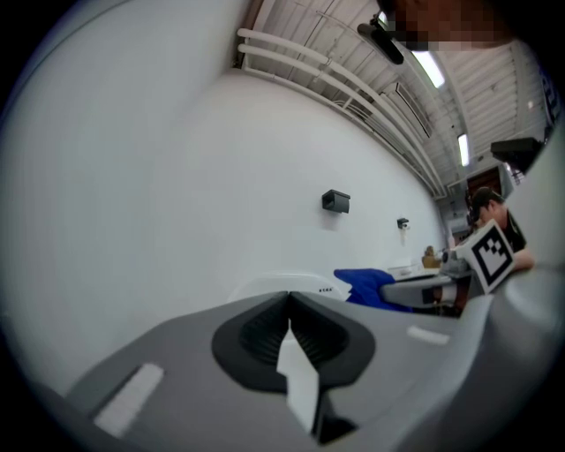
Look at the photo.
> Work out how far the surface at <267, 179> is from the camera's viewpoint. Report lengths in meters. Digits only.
0.72
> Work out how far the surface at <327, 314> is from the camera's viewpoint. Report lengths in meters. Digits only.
0.07
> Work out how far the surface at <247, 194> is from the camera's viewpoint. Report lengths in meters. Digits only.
0.66
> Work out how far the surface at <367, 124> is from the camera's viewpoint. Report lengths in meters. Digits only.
1.44
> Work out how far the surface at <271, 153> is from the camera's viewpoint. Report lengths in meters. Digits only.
0.77
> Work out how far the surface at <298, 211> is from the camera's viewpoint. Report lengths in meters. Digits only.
0.77
